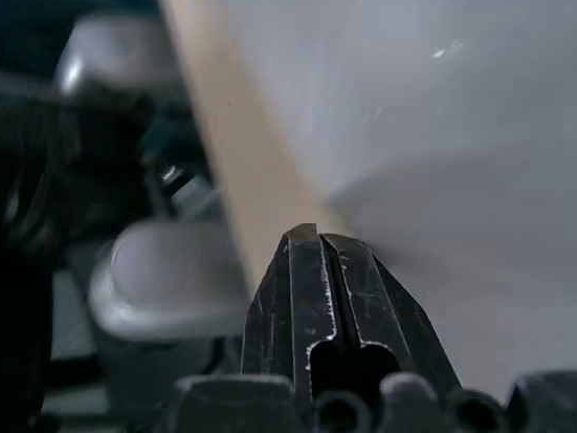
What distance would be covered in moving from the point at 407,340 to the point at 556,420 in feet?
0.07

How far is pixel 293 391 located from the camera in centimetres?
5.1

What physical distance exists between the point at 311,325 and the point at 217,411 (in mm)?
18

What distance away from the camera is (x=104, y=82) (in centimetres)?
34.0

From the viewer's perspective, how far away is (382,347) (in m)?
0.06

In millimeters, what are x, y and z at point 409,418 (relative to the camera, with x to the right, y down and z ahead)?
(14, 23, 47)

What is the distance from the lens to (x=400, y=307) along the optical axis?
6.6cm

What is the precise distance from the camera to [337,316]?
0.06 metres

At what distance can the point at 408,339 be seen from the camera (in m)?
0.06

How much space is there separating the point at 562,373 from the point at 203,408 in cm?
4.4

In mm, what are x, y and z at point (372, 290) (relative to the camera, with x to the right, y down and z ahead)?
(14, 12, 67)

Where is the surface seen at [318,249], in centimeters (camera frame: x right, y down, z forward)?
(0.5, 0.6, 7.4)

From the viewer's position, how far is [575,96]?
0.10 metres

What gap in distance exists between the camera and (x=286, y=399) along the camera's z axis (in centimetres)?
4.9

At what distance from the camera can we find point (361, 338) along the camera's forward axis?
0.199 feet

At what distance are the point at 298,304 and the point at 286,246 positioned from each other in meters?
0.02
